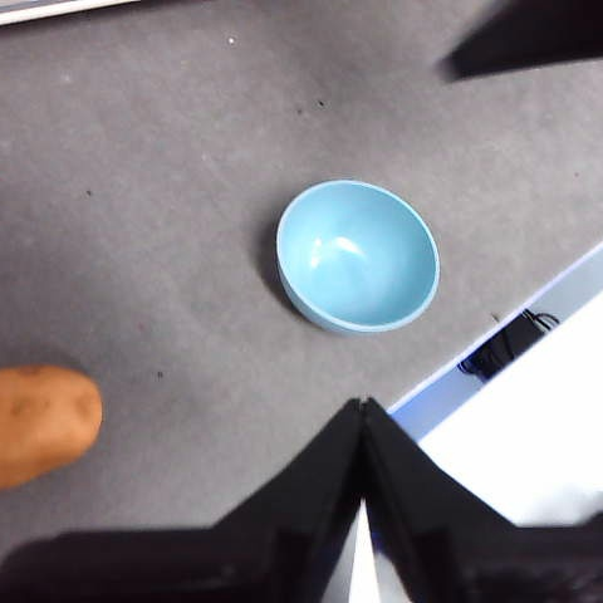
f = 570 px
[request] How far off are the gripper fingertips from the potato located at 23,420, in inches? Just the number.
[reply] 9.8
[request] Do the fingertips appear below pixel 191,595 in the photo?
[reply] no
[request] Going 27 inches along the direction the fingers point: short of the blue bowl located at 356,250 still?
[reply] no
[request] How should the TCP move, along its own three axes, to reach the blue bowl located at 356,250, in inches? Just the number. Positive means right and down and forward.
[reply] (-0.2, 1.9, 13.1)
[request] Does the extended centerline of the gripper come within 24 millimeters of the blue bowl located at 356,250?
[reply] no
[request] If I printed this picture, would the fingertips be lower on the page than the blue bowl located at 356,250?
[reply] yes
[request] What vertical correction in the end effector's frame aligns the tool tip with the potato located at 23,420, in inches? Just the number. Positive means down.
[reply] 3.6
